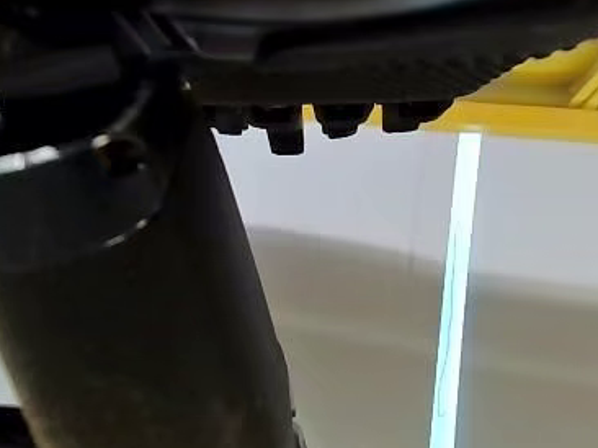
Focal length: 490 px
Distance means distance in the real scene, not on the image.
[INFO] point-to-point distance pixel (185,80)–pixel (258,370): 1.7 inches.
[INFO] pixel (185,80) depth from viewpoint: 2.5 inches.
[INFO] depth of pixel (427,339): 28.2 inches.
